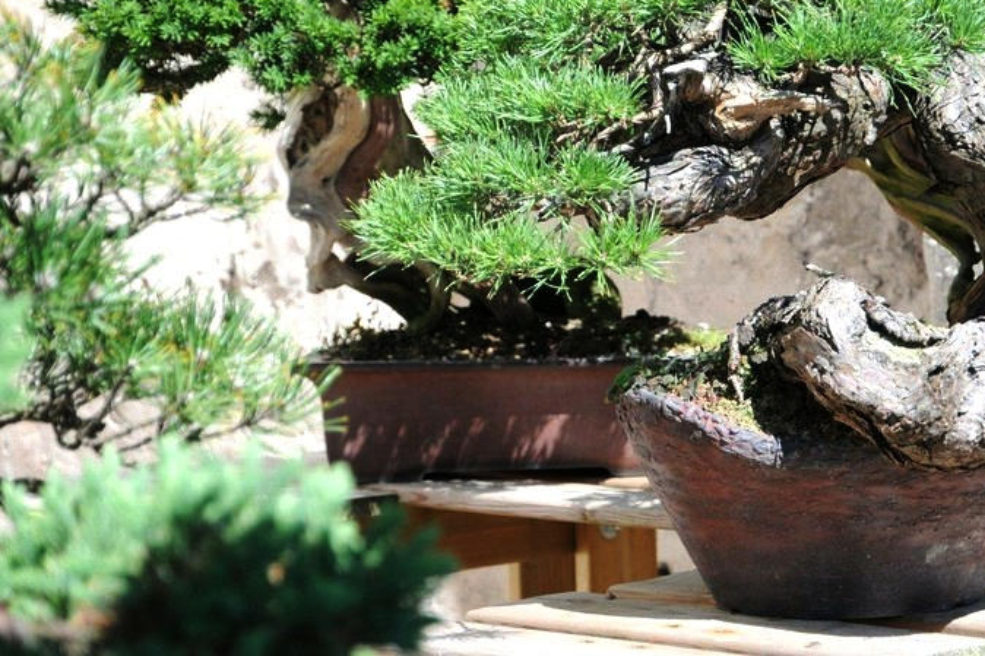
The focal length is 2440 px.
Between the rectangular brown pot at (474, 418) and the bonsai tree at (760, 107), the distance is 0.6 meters.
Comparing how far the round terracotta pot at (822, 516) and the rectangular brown pot at (474, 418) are from the camera, the farther is the rectangular brown pot.
From the look of it, the bonsai tree at (760, 107) is 1.6 meters from the camera.
